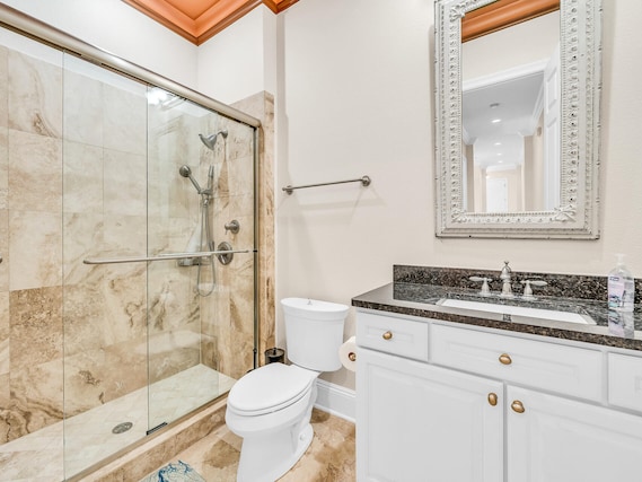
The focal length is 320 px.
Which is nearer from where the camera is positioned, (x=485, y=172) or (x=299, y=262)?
(x=485, y=172)

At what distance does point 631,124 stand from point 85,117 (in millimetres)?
2520

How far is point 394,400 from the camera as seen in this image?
1.17 m

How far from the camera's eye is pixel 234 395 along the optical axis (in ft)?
4.69

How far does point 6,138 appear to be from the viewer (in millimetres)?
1567

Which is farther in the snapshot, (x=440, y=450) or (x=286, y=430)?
(x=286, y=430)

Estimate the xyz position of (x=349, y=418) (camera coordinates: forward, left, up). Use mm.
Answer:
(1861, -163, -1033)

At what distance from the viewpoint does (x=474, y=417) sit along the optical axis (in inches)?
40.6

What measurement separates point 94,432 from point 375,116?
2.19m

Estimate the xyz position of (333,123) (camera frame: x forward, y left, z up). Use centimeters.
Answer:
(190, -7, 70)

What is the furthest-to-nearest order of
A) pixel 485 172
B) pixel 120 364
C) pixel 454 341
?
1. pixel 120 364
2. pixel 485 172
3. pixel 454 341

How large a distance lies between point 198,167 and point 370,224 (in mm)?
1149

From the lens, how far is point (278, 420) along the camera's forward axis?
1375mm

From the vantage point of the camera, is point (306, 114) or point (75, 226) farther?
point (306, 114)

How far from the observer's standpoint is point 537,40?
4.42 ft

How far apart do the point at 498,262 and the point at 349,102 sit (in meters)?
1.17

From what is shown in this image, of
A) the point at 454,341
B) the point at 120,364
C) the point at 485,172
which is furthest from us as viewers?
the point at 120,364

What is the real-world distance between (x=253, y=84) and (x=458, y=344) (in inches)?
78.3

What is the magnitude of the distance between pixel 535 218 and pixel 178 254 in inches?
72.9

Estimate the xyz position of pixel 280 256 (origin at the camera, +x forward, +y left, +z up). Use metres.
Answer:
(2.15, 0.28, -0.11)

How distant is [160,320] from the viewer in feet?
6.51

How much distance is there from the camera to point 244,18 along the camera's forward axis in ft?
7.12

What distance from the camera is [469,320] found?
1027mm
